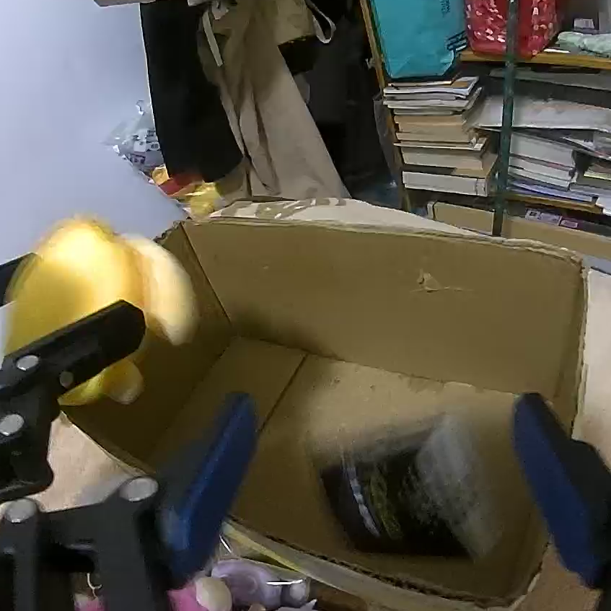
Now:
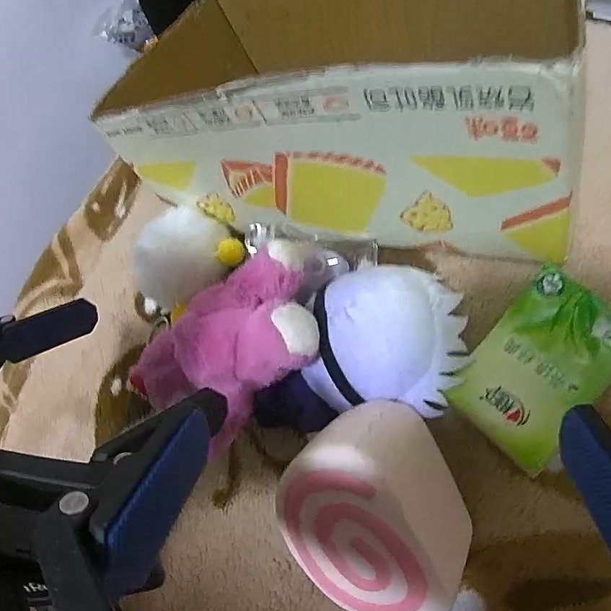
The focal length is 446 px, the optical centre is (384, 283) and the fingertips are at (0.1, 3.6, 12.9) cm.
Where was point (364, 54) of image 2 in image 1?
[336, 337]
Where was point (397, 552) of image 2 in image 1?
out of view
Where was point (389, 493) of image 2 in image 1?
out of view
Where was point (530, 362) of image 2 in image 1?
out of view
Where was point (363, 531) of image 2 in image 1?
out of view
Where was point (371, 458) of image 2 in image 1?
out of view
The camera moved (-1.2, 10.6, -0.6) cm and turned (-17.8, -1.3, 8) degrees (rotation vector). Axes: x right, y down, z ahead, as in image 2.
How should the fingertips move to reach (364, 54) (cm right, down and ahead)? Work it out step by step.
Match in image 1: (336, 337)
Lens distortion: too large to triangulate
Estimated depth: about 27.8 cm
Right of the camera: about -1.4 cm
Down from the camera: about -15.8 cm
From the fingertips = (right, down, depth) - fingertips = (-1.4, -15.8, 27.8) - (0.1, 3.6, 12.9) = (-1.5, -19.4, 14.9) cm
Between the fingers? no
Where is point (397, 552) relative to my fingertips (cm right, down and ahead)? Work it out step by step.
Match in image 1: out of view, so can't triangulate
Estimated depth: about 12.3 cm
Right of the camera: about 0.4 cm
Down from the camera: about 8.6 cm
From the fingertips = (right, down, depth) - fingertips = (0.4, 8.6, 12.3) - (0.1, 3.6, 12.9) = (0.3, 5.0, -0.6) cm
Between the fingers? no
